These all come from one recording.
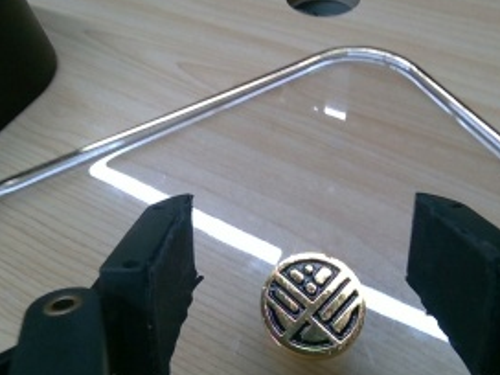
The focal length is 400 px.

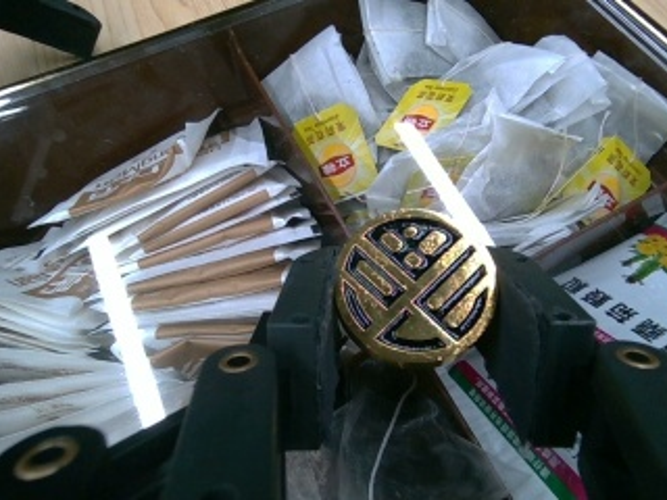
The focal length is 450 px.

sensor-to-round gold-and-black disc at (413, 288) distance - 89 millimetres.
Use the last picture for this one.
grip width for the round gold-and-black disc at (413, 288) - 32 millimetres.
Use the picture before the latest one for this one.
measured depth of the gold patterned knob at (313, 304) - 126 millimetres.
